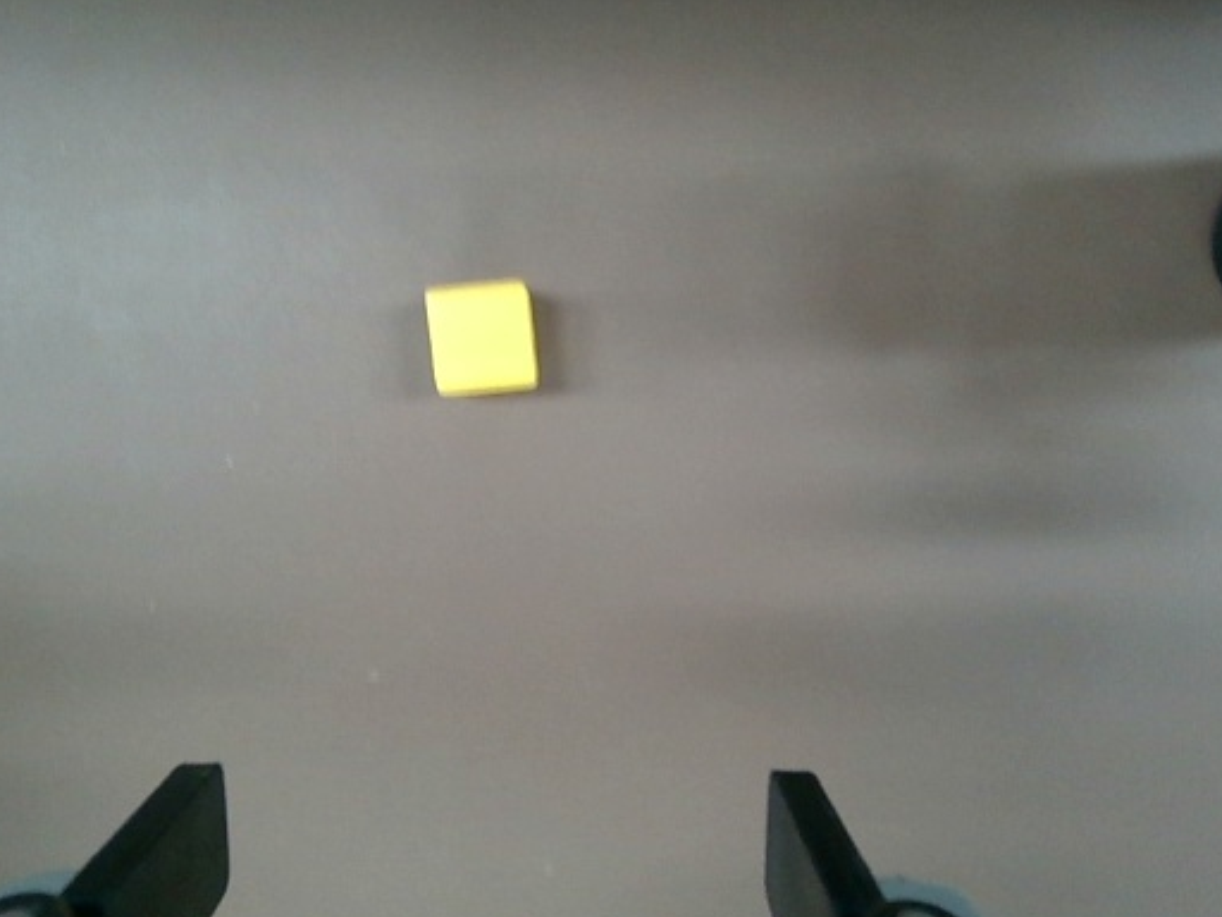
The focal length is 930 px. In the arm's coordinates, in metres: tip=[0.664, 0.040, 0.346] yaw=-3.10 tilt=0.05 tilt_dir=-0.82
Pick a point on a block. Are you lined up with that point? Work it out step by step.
Block: at (478, 337)
Where the gripper would land: (561, 514)
Error right in the image ~ -0.038 m
Error up in the image ~ 0.095 m
Image right, in the arm's axes = (cos(yaw), sin(yaw)) = (cos(-3.10), sin(-3.10)) = (-0.999, -0.042)
Image up, in the arm's axes = (-sin(yaw), cos(yaw)) = (0.042, -0.999)
Move = error right * image right + error up * image up = -0.038 * (-0.999, -0.042) + 0.095 * (0.042, -0.999) = (0.042, -0.093) m
Goal = tip + move = (0.664, 0.040) + (0.042, -0.093) = (0.706, -0.053) m
Distance to move = sqrt(0.042**2 + (-0.093)**2) = 0.102 m
Lined up (within 0.02 m)? 0.102 >= 0.02, so no
